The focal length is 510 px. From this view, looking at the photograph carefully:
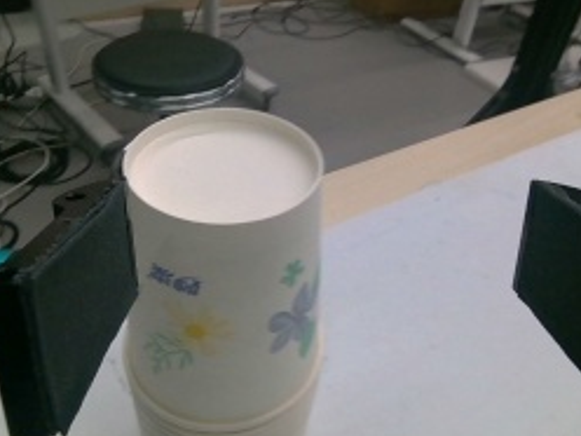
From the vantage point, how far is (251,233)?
0.122 meters

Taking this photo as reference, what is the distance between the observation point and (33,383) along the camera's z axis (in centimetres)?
6.8

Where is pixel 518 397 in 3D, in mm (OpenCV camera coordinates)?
(128, 100, 288)

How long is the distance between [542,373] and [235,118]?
251 mm

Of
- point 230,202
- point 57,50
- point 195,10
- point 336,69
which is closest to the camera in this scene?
point 230,202

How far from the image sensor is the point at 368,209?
412 millimetres

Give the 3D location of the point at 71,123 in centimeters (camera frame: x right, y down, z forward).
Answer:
(-69.2, -30.0, 157.7)

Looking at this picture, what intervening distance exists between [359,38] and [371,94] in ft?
1.725

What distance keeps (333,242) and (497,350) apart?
0.419 feet

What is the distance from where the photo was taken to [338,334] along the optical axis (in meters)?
0.310

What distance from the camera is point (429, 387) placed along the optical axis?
0.946 ft

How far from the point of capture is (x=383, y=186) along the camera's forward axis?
445 mm

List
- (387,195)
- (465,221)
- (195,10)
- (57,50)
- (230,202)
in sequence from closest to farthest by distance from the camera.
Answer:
(230,202), (465,221), (387,195), (57,50), (195,10)

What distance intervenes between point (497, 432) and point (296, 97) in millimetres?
1638

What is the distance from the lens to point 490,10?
258.8 centimetres

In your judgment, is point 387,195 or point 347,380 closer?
point 347,380

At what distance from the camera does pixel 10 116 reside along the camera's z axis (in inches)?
63.49

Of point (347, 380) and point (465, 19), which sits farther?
point (465, 19)

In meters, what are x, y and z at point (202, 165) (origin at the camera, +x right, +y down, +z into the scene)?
(-0.024, -0.015, 0.140)

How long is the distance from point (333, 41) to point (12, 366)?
232.0 centimetres

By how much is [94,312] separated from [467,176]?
409 mm

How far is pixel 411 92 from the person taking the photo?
1.914 m
